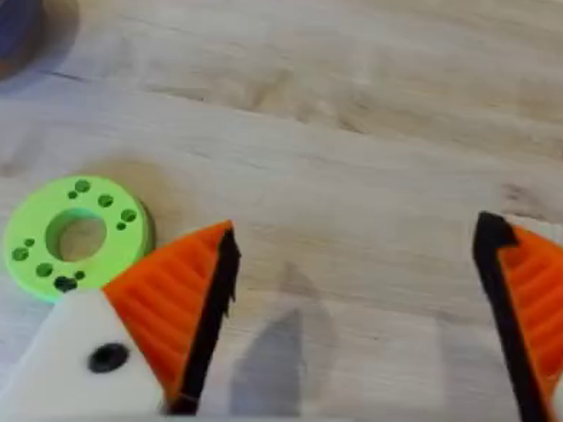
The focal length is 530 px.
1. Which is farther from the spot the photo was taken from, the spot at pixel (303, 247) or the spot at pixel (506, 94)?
The spot at pixel (506, 94)
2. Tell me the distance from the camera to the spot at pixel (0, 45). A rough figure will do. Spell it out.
Forty centimetres
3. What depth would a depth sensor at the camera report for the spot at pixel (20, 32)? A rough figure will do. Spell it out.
Forty centimetres
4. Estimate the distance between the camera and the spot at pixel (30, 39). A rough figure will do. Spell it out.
Forty-two centimetres
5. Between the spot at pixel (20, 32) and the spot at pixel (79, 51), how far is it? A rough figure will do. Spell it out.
Six centimetres
